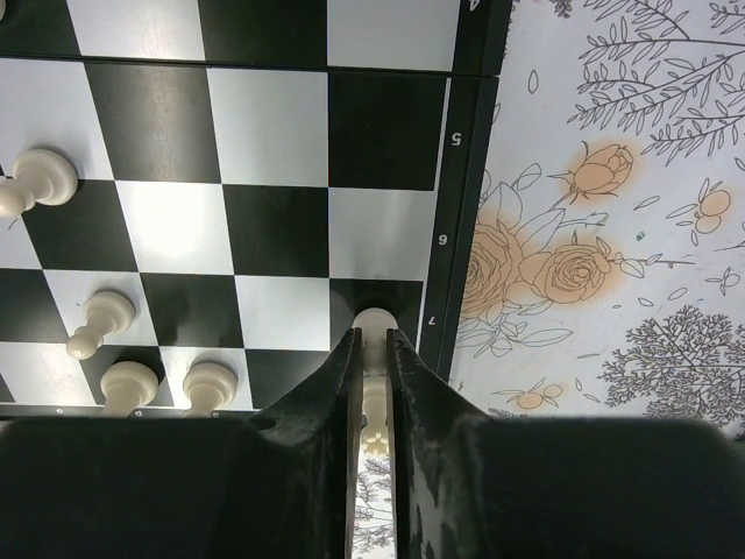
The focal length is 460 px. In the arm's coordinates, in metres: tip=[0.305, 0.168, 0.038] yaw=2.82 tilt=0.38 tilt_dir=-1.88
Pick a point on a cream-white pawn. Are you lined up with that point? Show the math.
Cream-white pawn: pixel (211, 383)
Spot straight below the gripper: (371, 343)
Gap right in the image ≈ -0.060 m
Gap up in the image ≈ -0.023 m
Image right, in the arm's axes = (cos(yaw), sin(yaw)) = (cos(2.82), sin(2.82)) = (-0.949, 0.316)
Image up, in the arm's axes = (-sin(yaw), cos(yaw)) = (-0.316, -0.949)
Move = gap right × image right + gap up × image up = -0.060 × (-0.949, 0.316) + (-0.023) × (-0.316, -0.949) = (0.064, 0.003) m
Target = tip + move = (0.305, 0.168) + (0.064, 0.003) = (0.369, 0.171) m
Distance to move = √(0.064² + 0.003²) = 0.064 m
Lined up (within 0.02 m)? 0.064 ≥ 0.02, so no
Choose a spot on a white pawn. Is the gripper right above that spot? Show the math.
White pawn: pixel (44, 179)
Spot straight below the gripper: (371, 343)
Gap right in the image ≈ -0.089 m
Gap up in the image ≈ 0.055 m
Image right, in the arm's axes = (cos(yaw), sin(yaw)) = (cos(2.82), sin(2.82)) = (-0.949, 0.316)
Image up, in the arm's axes = (-sin(yaw), cos(yaw)) = (-0.316, -0.949)
Move = gap right × image right + gap up × image up = -0.089 × (-0.949, 0.316) + 0.055 × (-0.316, -0.949) = (0.067, -0.080) m
Target = tip + move = (0.305, 0.168) + (0.067, -0.080) = (0.372, 0.088) m
Distance to move = √(0.067² + (-0.080)²) = 0.104 m
Lined up (within 0.02 m)? 0.104 ≥ 0.02, so no
